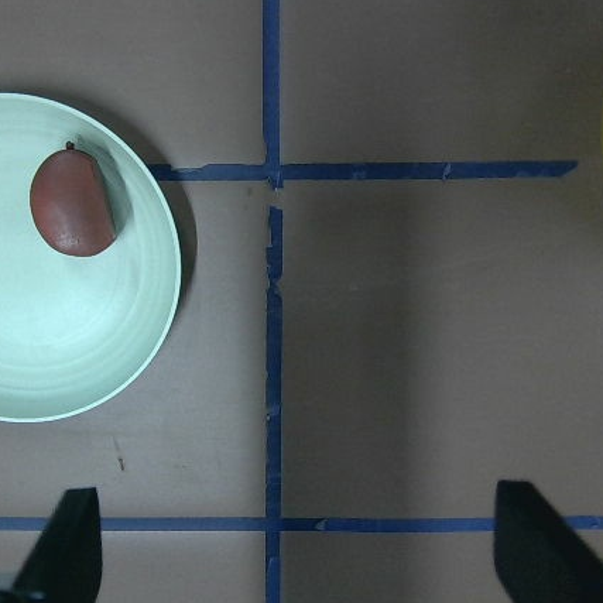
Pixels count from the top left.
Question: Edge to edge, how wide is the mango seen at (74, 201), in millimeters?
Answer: Around 42 mm across.

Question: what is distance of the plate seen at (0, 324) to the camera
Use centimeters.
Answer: Roughly 42.2 cm from the viewpoint.

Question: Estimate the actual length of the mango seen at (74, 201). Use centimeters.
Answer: 6.0 cm or so.

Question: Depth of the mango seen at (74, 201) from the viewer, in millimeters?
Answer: It's roughly 365 mm from the lens.

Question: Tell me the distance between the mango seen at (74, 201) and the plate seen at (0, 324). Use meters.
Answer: They're about 0.111 m apart.

